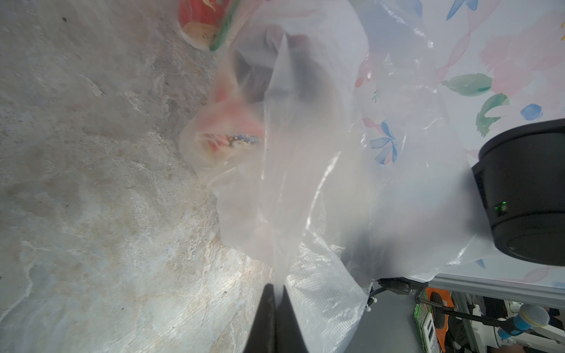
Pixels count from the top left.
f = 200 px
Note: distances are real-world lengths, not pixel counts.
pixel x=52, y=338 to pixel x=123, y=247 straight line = 81 millimetres
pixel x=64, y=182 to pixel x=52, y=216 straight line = 32 millimetres
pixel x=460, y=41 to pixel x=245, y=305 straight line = 682 millimetres
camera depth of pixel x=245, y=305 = 292 millimetres
